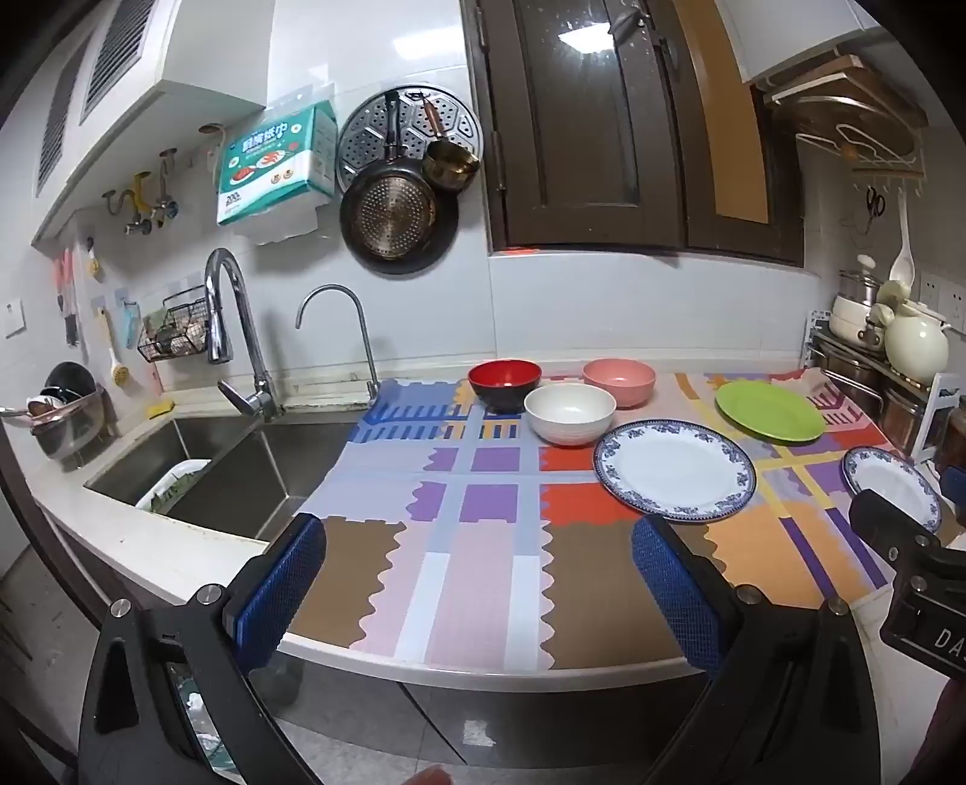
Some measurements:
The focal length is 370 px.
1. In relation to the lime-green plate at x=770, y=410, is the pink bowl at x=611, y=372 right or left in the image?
left
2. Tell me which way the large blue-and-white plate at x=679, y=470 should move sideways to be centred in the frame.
left
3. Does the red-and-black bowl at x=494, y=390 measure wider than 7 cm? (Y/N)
Y
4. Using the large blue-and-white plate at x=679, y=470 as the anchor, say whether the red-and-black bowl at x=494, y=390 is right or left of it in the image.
left
